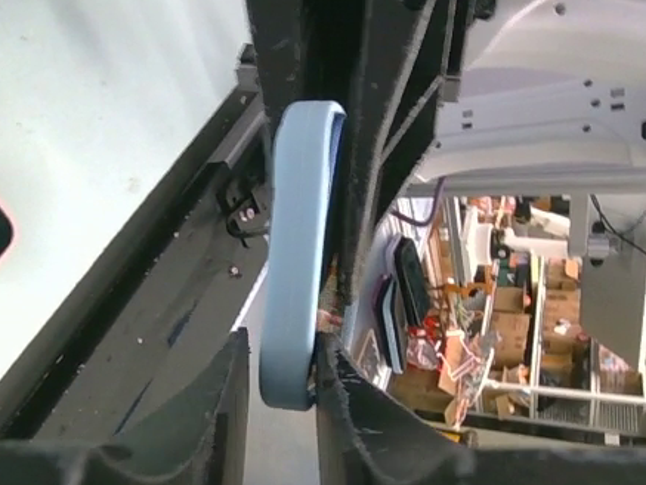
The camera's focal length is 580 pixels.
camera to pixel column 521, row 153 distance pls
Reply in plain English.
It's about 46.1 centimeters away.

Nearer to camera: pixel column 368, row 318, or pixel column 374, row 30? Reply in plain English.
That would be pixel column 374, row 30.

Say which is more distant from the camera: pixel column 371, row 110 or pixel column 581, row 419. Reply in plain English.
Pixel column 581, row 419 is further away.

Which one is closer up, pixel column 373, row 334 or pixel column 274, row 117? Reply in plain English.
The nearer one is pixel column 274, row 117.

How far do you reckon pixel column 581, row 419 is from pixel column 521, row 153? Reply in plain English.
roughly 425.2 centimeters

